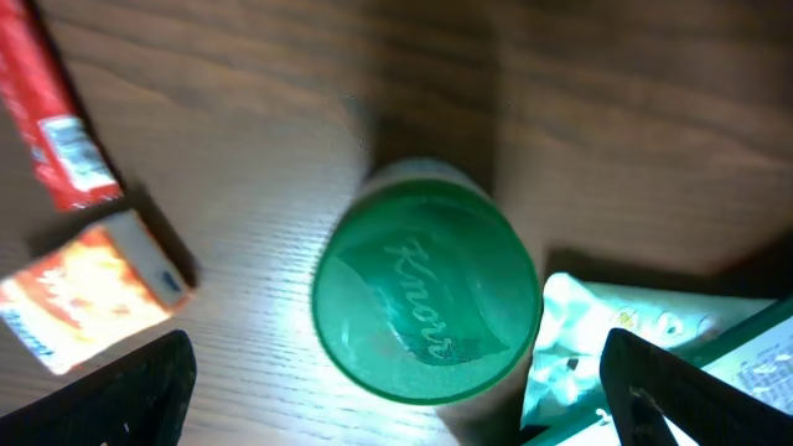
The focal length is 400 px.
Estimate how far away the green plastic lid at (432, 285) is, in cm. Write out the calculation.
Real size ≈ 6.6 cm
Endpoints: (353, 381), (496, 209)
Size in pixels = √((496 - 353)² + (381 - 209)²) = 224 px
Distance = focal length × real size / size in pixels = 400 × 6.6 / 224 = 11.8 cm
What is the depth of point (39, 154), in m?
0.184
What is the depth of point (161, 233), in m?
0.202
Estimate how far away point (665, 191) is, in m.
0.185
